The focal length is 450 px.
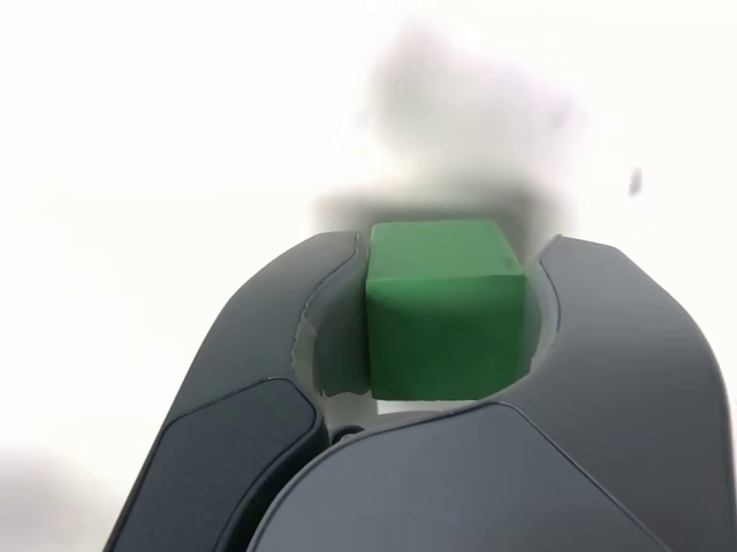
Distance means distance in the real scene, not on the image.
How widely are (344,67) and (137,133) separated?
0.280 ft

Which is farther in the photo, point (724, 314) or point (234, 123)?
point (724, 314)

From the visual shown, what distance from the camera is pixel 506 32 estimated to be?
155mm

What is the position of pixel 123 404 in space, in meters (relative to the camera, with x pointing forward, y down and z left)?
(0.235, 0.067, 0.127)

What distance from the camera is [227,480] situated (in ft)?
0.200

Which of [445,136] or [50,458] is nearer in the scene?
[445,136]

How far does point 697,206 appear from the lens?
6.97 inches

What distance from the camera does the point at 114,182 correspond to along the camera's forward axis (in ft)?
0.603

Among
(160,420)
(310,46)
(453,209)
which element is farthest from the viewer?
(160,420)

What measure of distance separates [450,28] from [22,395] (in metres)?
0.270

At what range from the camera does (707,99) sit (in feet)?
0.528

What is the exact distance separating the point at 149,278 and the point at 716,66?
238 millimetres

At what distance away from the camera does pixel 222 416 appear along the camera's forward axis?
7.0 centimetres

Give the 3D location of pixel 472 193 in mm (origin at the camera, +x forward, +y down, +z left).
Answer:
(180, -33, -43)

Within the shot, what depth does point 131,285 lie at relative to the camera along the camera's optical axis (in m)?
0.204

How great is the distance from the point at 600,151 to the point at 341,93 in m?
0.101

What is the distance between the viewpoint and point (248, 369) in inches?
3.06

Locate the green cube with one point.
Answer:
(445, 311)
